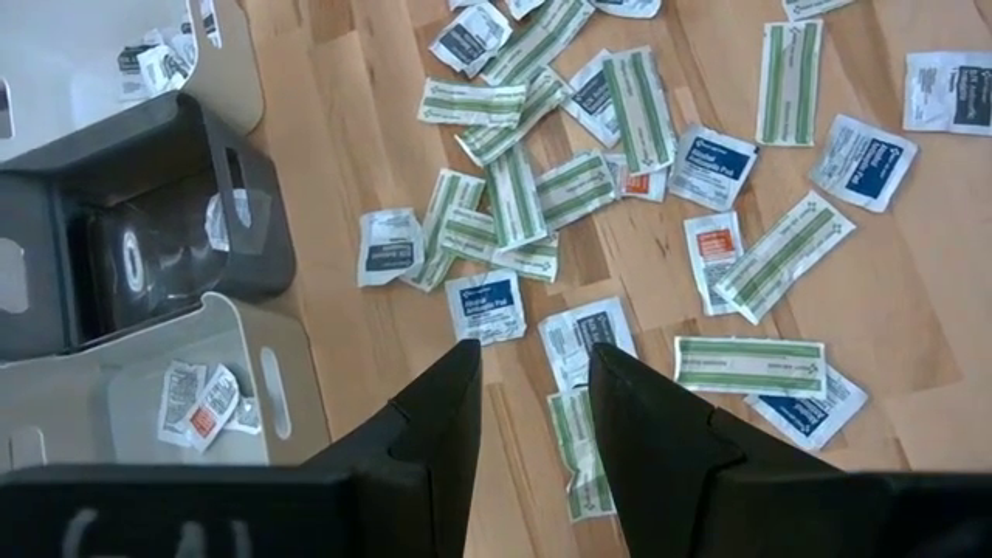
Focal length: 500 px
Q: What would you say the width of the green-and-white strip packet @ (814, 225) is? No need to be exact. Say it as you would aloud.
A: Thirty-four millimetres
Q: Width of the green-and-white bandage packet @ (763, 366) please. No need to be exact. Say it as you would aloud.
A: Thirty-two millimetres
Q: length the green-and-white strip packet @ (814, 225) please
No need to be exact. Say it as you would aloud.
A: Eighty-seven millimetres
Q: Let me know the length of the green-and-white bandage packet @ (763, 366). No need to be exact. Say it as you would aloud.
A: Eighty-six millimetres
